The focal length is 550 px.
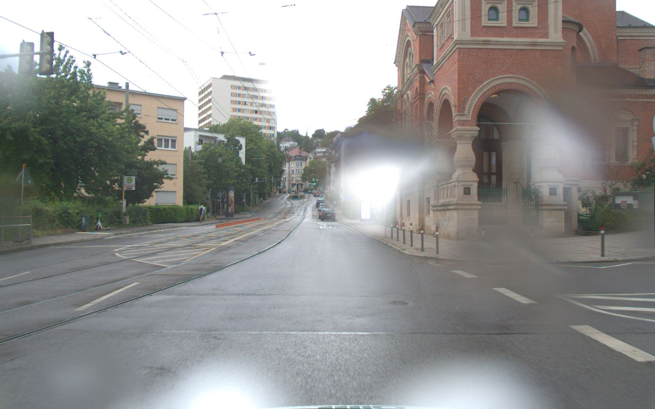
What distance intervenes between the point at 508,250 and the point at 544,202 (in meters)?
6.80

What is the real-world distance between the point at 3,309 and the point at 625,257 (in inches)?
551

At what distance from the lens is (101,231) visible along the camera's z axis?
30438 mm

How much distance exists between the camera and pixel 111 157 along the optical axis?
122ft

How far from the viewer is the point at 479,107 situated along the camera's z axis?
89.1 feet

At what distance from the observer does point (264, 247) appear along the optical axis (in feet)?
64.4

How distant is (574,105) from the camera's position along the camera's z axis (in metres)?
25.6

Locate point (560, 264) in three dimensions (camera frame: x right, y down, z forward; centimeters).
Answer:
(549, 146, 1329)

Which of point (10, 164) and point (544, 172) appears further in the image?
point (10, 164)

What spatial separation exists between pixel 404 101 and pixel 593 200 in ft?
44.7

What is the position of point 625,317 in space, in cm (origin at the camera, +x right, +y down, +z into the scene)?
(374, 142, 704)

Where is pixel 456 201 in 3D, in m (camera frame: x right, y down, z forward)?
(5.11, 0.03, 22.79)

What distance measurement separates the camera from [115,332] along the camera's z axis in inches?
254

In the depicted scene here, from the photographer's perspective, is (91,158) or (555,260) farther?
(91,158)

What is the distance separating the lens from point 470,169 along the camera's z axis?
23063 mm

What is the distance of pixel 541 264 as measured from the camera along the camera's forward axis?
12752 mm

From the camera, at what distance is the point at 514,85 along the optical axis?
2312 cm

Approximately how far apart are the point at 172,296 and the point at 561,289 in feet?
20.6

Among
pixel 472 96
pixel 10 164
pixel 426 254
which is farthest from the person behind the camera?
pixel 10 164

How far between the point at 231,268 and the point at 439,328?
23.1ft

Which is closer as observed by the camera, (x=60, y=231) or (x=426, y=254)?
(x=426, y=254)

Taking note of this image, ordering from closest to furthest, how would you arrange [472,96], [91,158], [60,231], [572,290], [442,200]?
[572,290]
[472,96]
[442,200]
[60,231]
[91,158]

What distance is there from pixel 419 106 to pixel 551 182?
1074 centimetres
